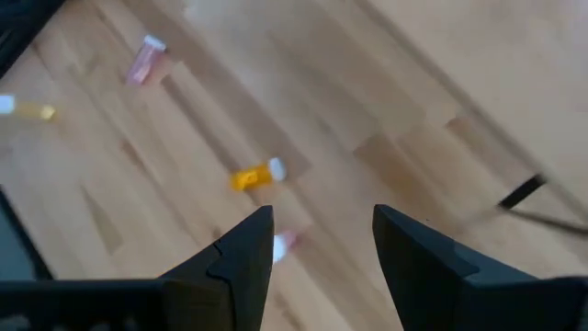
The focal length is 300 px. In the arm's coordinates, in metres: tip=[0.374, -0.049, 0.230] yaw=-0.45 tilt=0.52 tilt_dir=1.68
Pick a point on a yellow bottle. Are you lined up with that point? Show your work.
Yellow bottle: at (268, 173)
Going straight down, the gripper lands at: (371, 197)
Offset right in the image ≈ -0.117 m
Offset up in the image ≈ 0.028 m
Image right, in the arm's axes = (cos(yaw), sin(yaw)) = (cos(-0.45), sin(-0.45)) = (0.900, -0.435)
Image up, in the arm's axes = (-sin(yaw), cos(yaw)) = (0.435, 0.900)
Move = offset right * image right + offset up * image up = -0.117 * (0.900, -0.435) + 0.028 * (0.435, 0.900) = (-0.093, 0.076) m
New position = tip + move = (0.374, -0.049) + (-0.093, 0.076) = (0.281, 0.027) m
Length of the move = sqrt((-0.093)^2 + 0.076^2) = 0.120 m
Lined up (within 0.02 m)? 0.120 >= 0.02, so no
